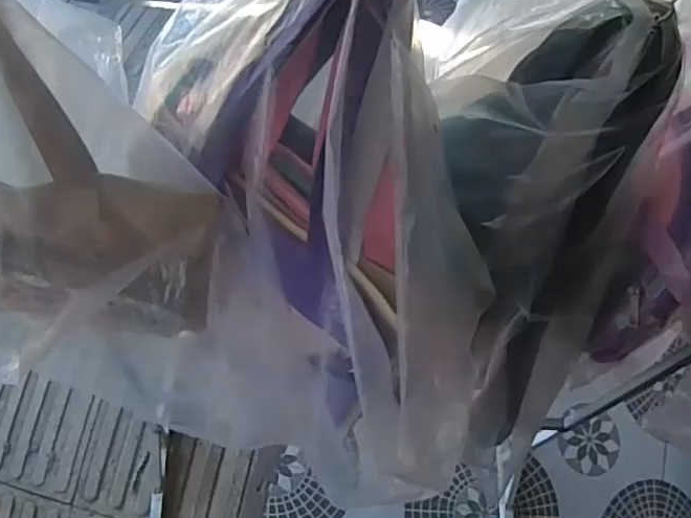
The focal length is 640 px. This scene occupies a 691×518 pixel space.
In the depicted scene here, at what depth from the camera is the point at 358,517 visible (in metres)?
1.29

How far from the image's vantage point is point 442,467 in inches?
19.96

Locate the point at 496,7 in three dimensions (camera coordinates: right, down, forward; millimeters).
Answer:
(174, -325, 755)

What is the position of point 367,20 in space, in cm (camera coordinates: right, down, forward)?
(0.7, -12.5, 31.8)

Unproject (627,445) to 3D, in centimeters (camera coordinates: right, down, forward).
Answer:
(71.0, 45.8, 145.9)

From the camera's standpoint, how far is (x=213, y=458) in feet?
4.28

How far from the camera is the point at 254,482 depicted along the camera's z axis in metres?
1.29

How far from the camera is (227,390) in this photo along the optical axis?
700mm

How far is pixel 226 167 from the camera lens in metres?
0.47

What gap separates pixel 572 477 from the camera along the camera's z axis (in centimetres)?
141.4

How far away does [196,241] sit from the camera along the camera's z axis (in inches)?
18.28

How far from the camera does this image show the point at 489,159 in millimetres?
453
